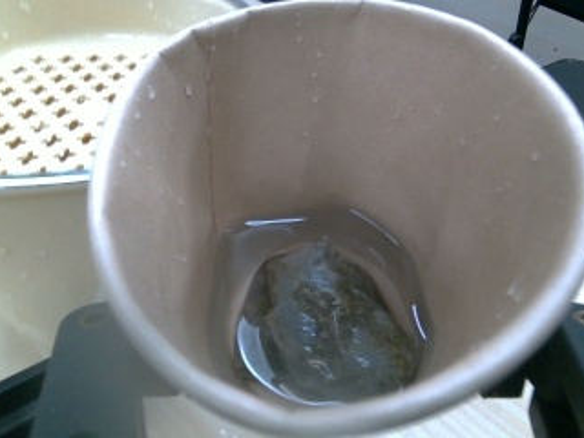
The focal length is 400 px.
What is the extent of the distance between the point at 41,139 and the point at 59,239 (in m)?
0.057

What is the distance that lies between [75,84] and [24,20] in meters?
0.046

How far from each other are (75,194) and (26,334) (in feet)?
0.474

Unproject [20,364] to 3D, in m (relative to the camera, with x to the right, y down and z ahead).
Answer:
(-0.133, 0.071, 0.189)

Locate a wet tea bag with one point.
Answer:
(323, 323)

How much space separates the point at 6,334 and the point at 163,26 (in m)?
0.176

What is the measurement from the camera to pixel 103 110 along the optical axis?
16.1 cm

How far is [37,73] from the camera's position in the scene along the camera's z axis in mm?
176

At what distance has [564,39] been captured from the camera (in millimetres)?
1198

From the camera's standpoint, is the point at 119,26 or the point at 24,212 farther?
the point at 119,26

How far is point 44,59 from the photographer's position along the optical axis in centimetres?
18.6

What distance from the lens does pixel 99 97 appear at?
16.7cm

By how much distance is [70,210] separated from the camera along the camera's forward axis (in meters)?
0.104

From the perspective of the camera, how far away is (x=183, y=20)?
0.638 ft

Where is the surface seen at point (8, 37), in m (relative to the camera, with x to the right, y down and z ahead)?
(-0.132, -0.085, 0.179)

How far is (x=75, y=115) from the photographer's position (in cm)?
15.7
